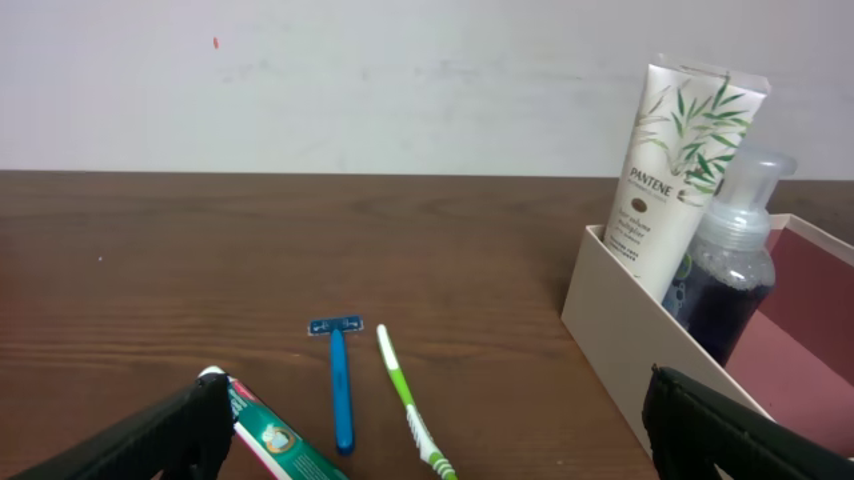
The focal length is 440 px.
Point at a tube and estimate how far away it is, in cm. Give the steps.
Pixel: (701, 100)
Endpoints: (617, 258), (715, 67)
Size in the image = sqrt((715 - 617)^2 + (258 - 67)^2) = 215 px
True size ≈ 12.5 cm
Distance = focal length * true size / size in the image = 440 * 12.5 / 215 = 25.6 cm
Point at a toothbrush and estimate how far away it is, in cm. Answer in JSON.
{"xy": [431, 455], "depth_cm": 24.8}
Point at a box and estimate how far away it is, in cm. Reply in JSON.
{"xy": [790, 366], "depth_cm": 33.2}
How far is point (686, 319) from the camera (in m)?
0.293
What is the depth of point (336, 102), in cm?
55.5
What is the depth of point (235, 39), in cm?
50.7
